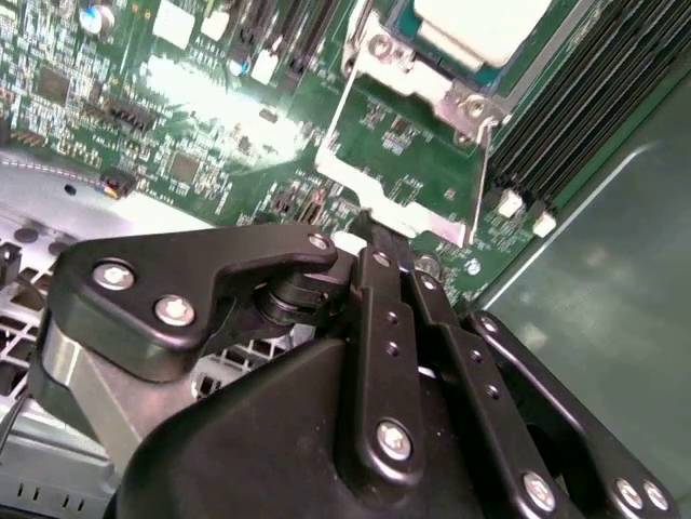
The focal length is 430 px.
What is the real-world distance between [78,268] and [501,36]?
15.7 centimetres

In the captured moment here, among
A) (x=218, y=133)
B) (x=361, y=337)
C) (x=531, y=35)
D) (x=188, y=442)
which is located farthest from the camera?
(x=218, y=133)

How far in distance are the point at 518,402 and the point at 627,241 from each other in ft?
0.327

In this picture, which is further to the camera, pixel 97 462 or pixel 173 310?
pixel 97 462

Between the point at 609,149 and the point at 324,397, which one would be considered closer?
the point at 324,397

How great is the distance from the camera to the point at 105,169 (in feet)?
0.627

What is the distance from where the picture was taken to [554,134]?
7.14 inches

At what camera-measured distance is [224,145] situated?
0.610 ft

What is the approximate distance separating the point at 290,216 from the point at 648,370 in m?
0.152

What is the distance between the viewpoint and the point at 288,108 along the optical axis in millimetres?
178

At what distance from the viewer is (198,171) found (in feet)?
0.632

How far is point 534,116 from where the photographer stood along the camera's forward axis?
0.582ft

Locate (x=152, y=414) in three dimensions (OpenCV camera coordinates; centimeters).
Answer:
(-3.0, 2.4, 6.5)

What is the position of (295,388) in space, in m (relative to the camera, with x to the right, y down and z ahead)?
(-0.008, 0.022, 0.072)

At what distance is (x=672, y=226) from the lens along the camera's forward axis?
15.2 cm

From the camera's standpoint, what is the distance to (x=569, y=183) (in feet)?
0.634

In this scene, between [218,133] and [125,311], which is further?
[218,133]

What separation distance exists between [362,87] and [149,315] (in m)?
0.137

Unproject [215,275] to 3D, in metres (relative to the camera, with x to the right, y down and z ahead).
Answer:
(-0.025, 0.004, 0.084)

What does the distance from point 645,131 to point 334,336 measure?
0.547 ft

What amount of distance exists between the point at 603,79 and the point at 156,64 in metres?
0.179

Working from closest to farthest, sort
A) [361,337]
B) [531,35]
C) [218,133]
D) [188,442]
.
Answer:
1. [188,442]
2. [361,337]
3. [531,35]
4. [218,133]

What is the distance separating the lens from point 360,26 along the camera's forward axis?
0.521 feet
